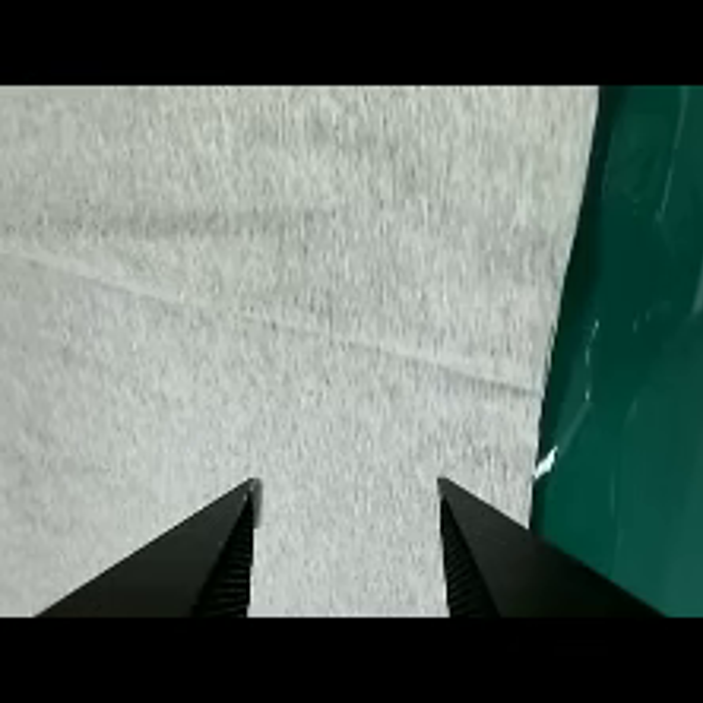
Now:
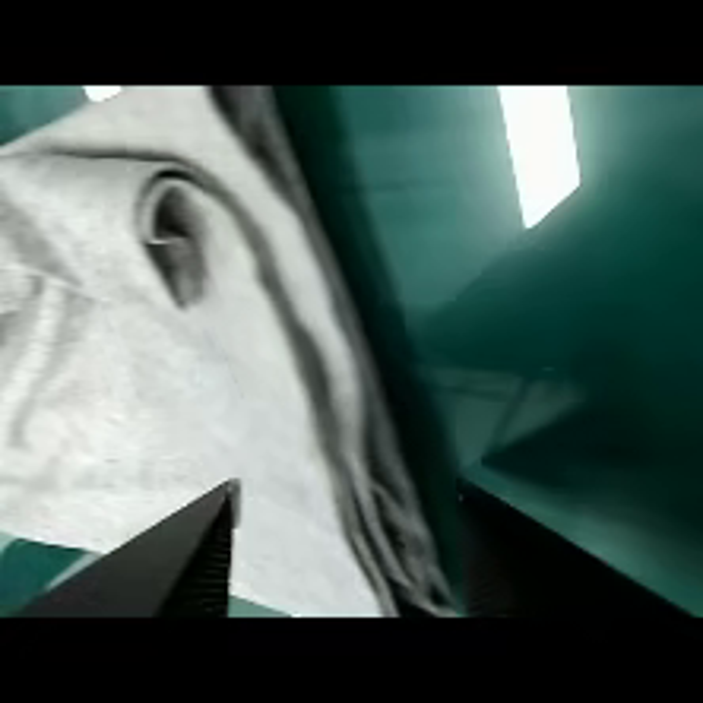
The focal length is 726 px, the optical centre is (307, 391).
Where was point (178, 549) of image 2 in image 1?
on the gripper
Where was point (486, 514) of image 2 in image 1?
on the gripper
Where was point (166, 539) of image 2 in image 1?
on the gripper
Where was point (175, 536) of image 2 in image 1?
on the gripper
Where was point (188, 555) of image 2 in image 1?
on the gripper
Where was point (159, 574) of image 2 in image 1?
on the gripper
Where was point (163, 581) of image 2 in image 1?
on the gripper
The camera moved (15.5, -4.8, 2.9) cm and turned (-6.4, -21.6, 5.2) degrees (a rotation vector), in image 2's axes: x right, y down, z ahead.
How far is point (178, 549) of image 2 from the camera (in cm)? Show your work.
Same point in image 1: it moves with the camera, so can't triangulate
Depth ≈ 12.8 cm
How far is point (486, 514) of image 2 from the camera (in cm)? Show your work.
Same point in image 1: it moves with the camera, so can't triangulate
Depth ≈ 14.2 cm
